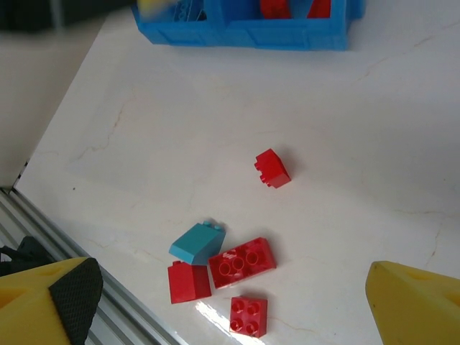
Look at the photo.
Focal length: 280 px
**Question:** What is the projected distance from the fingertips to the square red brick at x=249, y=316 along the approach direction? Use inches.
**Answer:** Approx. 4.3in.

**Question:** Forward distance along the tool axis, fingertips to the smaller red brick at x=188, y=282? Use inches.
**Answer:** 5.5in or so.

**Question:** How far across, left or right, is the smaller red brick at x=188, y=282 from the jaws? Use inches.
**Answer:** 1.7in to the left to line up with the smaller red brick at x=188, y=282.

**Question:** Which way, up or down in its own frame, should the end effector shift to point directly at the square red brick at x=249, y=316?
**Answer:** For pointing at the square red brick at x=249, y=316, the required vertical shift in the tool frame is down.

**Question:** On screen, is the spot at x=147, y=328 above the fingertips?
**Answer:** No.

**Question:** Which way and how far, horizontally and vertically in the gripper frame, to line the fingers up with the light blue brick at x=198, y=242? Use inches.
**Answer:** The sideways and vertical offset from the gripper's axis to the light blue brick at x=198, y=242 is 1.4in to the left and 5.0in down.

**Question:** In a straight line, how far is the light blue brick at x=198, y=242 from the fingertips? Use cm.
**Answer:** Estimated at 21.0cm.

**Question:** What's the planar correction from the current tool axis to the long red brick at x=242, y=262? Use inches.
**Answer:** To center the long red brick at x=242, y=262 on the tool axis, the gripper moves 0.4in to the right and 5.4in down.

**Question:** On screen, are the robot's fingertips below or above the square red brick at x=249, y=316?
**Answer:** In the image, the robot's fingertips are above the square red brick at x=249, y=316.

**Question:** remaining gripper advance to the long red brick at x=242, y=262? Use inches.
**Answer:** 5.7in.

